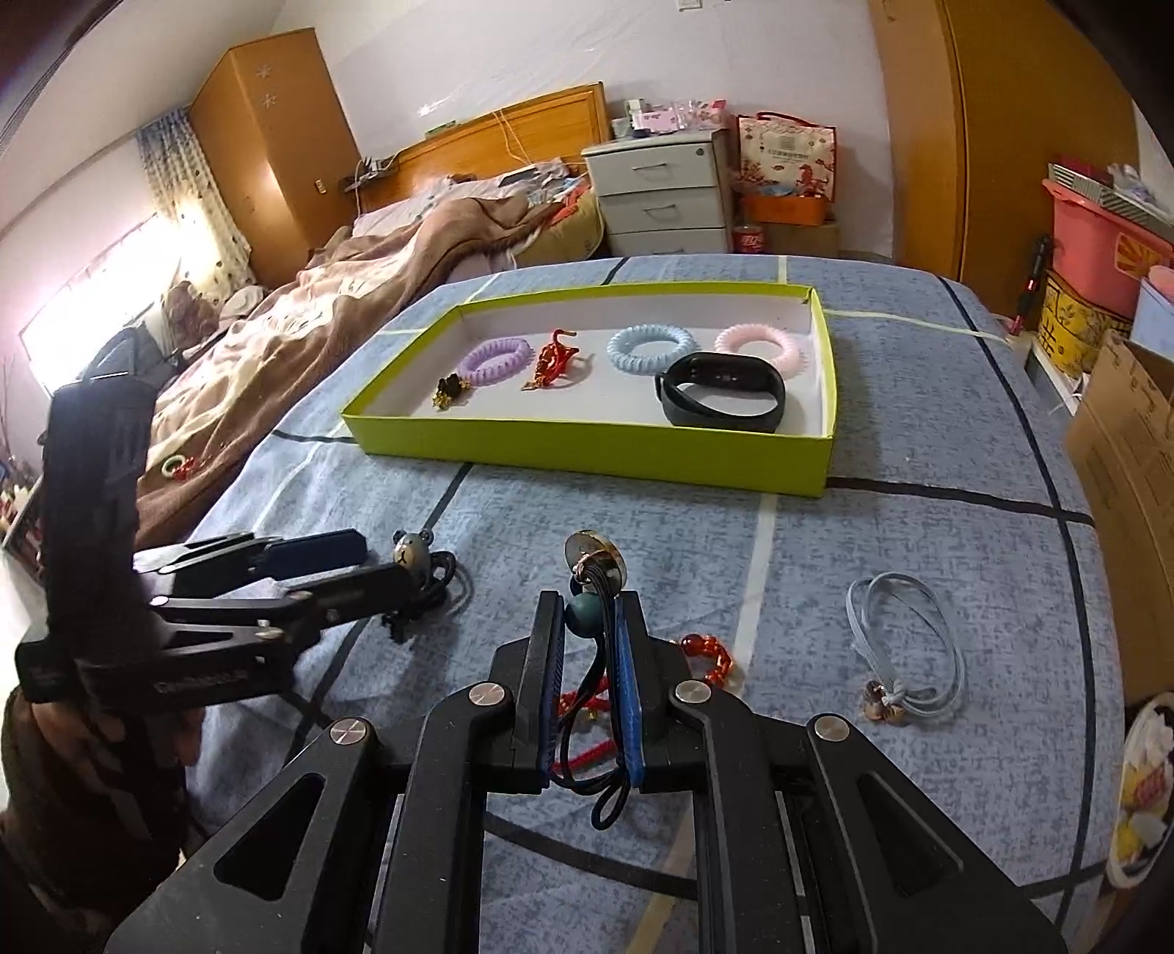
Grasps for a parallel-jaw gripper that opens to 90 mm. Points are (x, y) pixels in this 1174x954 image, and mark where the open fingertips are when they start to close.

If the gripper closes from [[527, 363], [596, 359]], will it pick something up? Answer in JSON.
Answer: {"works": true}

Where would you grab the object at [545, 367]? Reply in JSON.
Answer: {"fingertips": [[533, 351], [581, 383]]}

